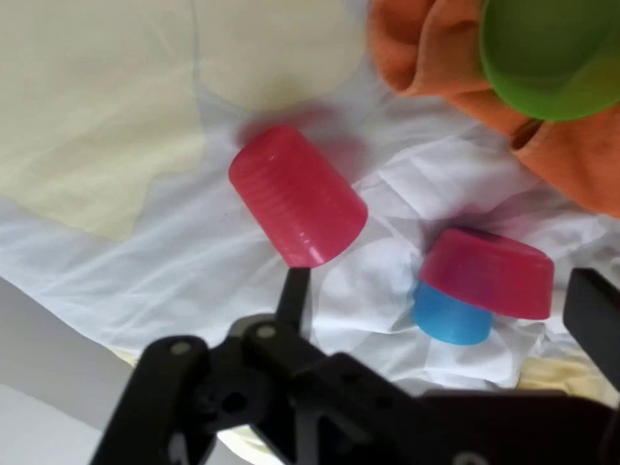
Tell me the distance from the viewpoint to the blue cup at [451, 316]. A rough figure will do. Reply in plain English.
The blue cup at [451, 316] lies at roughly 39cm from the camera.
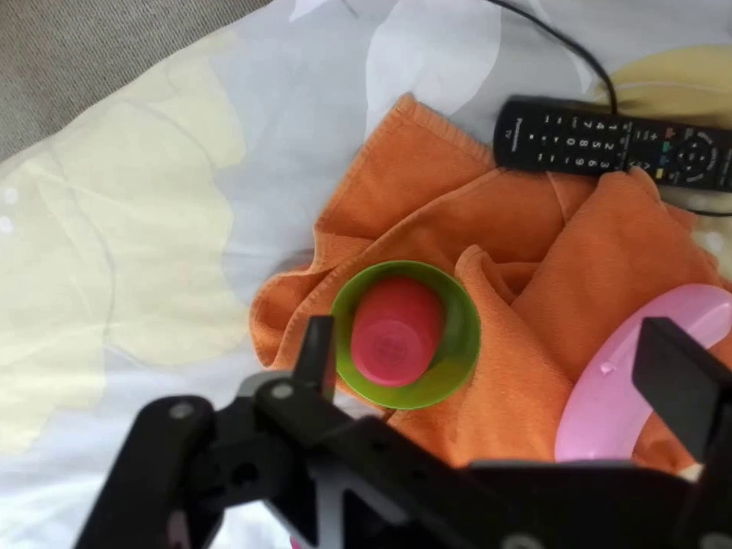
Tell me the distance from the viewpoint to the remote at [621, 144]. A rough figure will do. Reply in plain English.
The remote at [621, 144] lies at roughly 44cm from the camera.
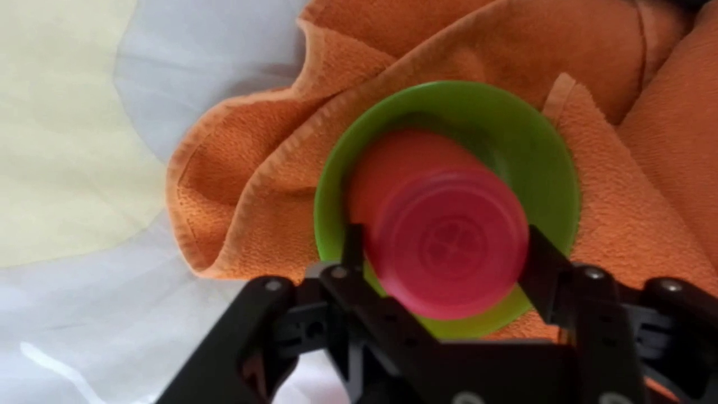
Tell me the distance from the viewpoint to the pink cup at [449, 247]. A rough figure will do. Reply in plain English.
The pink cup at [449, 247] lies at roughly 15cm from the camera.
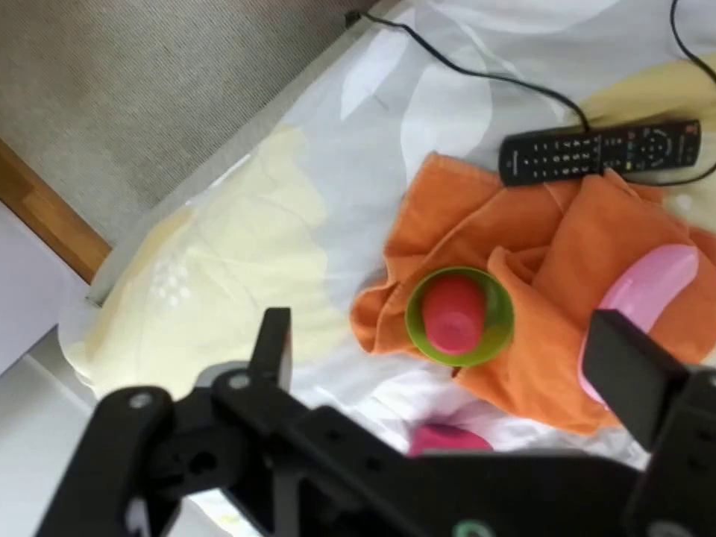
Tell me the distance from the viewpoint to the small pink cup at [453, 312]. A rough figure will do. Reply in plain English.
The small pink cup at [453, 312] lies at roughly 58cm from the camera.
